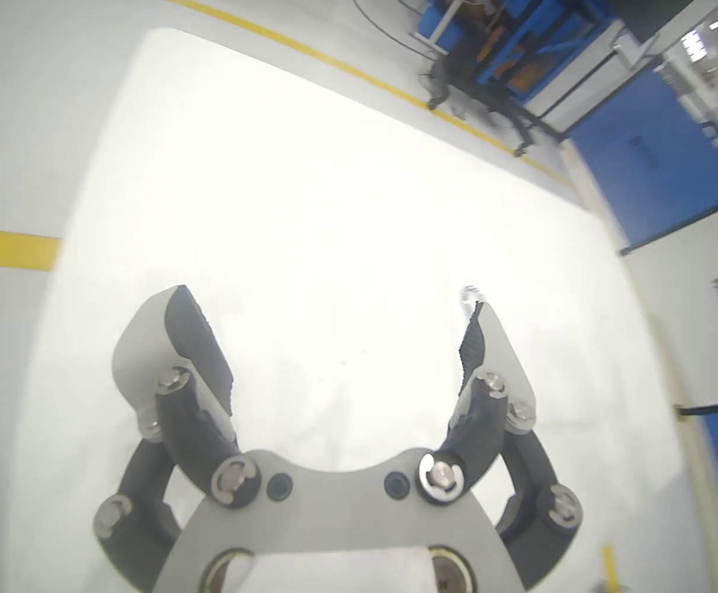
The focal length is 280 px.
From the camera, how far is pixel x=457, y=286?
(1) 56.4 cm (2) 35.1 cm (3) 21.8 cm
2
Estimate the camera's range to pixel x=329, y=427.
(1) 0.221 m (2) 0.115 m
1
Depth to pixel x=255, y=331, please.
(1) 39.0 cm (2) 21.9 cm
2
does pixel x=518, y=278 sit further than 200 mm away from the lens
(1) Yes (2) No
1
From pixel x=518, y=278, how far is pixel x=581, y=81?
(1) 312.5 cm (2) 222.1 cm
1
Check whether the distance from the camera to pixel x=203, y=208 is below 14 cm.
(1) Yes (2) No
2
